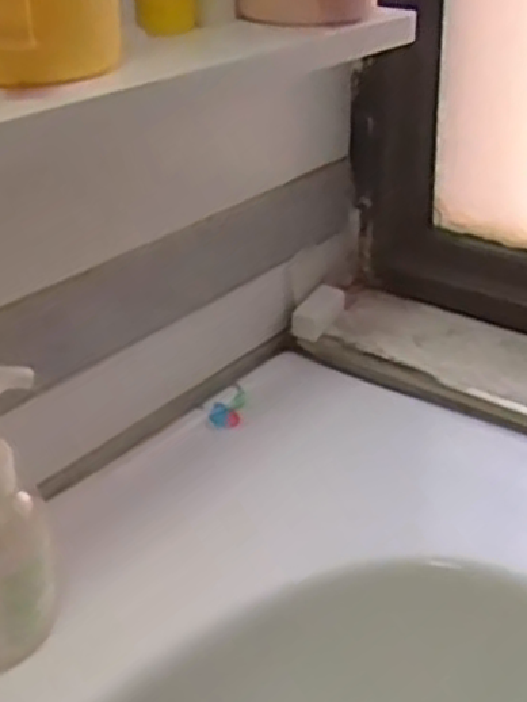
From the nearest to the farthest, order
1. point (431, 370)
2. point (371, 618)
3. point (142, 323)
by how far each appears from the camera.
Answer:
1. point (371, 618)
2. point (142, 323)
3. point (431, 370)

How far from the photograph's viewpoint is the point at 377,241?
2.636 ft

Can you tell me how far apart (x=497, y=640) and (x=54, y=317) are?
0.30 m

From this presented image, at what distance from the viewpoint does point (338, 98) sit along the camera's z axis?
0.75m

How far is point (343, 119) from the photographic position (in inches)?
29.92

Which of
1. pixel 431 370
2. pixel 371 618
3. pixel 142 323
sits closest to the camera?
pixel 371 618

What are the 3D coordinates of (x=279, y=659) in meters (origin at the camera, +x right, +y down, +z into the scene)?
(0.009, 0.167, 0.548)

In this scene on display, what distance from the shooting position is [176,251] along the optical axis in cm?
65.0

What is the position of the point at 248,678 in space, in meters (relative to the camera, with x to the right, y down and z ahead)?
(-0.007, 0.176, 0.546)

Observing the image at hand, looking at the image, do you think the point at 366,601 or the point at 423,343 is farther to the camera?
the point at 423,343

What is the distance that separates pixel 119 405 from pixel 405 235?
0.27 metres

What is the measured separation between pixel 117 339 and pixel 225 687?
213 millimetres

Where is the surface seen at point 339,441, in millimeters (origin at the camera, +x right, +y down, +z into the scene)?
(52, 60, 666)

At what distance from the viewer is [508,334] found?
75.0cm

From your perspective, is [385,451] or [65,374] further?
[385,451]

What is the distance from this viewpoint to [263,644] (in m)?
0.55

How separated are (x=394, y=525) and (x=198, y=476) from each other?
135 mm

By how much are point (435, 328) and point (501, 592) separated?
27.5cm

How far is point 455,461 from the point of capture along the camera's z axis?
2.104 feet

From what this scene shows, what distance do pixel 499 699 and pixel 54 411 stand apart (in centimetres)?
33.2

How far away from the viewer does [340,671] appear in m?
0.55

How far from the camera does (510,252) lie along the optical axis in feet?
2.41

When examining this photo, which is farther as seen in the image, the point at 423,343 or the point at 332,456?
the point at 423,343
